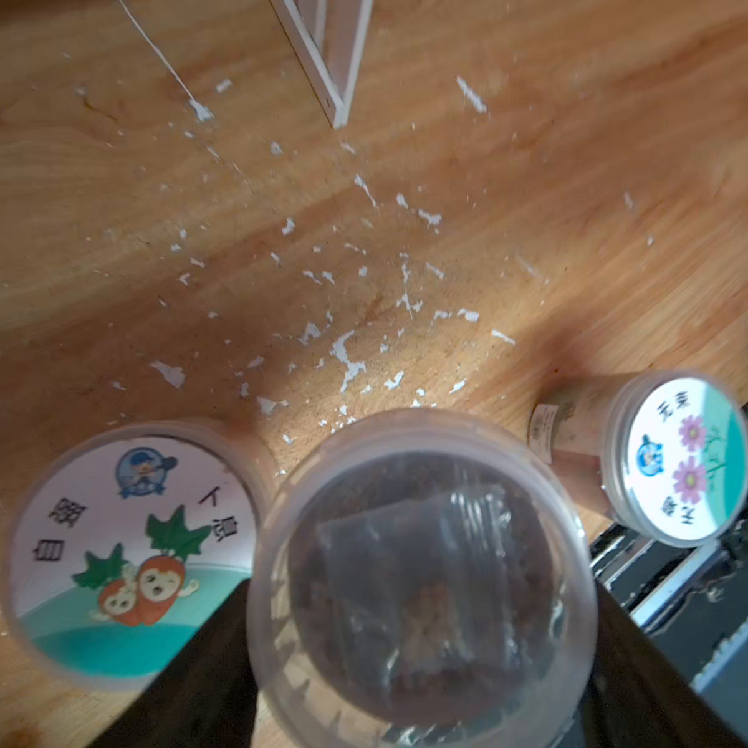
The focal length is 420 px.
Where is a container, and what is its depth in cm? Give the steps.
Pixel: (644, 440)
Opposite edges: (610, 517), (679, 371)
Span in pixels = sqrt((679 - 610)**2 + (517 - 371)**2) = 161 px
Physical span ~ 7.8 cm
Depth = focal length * physical span / span in pixels = 420 * 7.8 / 161 = 20.3 cm
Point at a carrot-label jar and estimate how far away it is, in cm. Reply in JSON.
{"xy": [133, 541], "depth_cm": 14.3}
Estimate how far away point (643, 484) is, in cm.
20.2
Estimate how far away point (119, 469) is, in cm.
14.3
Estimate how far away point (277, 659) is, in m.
0.069
